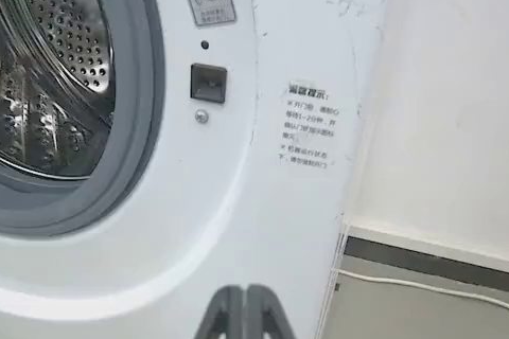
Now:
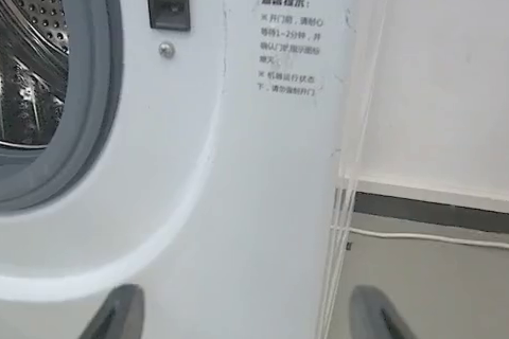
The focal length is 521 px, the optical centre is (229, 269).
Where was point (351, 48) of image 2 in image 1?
[360, 134]
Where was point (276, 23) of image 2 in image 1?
[299, 109]
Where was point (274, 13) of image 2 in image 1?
[298, 100]
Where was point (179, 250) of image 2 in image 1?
[193, 285]
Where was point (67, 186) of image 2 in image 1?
[95, 220]
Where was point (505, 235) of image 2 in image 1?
[483, 287]
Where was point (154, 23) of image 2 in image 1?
[193, 94]
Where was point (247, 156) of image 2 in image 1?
[263, 211]
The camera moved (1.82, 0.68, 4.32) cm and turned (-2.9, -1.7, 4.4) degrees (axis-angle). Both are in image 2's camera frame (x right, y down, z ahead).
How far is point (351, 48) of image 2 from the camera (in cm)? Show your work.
Match in image 1: (360, 134)
Lens distortion: small
Corrected for the turn = (360, 134) rotated by (2.9, 1.7, -4.4) degrees = (367, 94)
Parallax in y = 94 - 48 = 46 px
Pixels from centre = 94 - 269 = -175 px
Depth = (focal length · move down - pixels from centre · move ahead) / parallax = (521 · 0.68 - (-175) · 4.32) / 46 = (354.28 - (-756)) / 46 = 1110.28 / 46 = 24.1 cm
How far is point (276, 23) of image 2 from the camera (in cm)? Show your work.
Match in image 1: (299, 109)
Lens distortion: small
Corrected for the turn = (299, 109) rotated by (2.9, 1.7, -4.4) degrees = (302, 73)
Parallax in y = 73 - 23 = 50 px
Pixels from centre = 73 - 269 = -196 px
Depth = (focal length · move down - pixels from centre · move ahead) / parallax = (521 · 0.68 - (-196) · 4.32) / 50 = (354.28 - (-846.72)) / 50 = 1201 / 50 = 24.0 cm
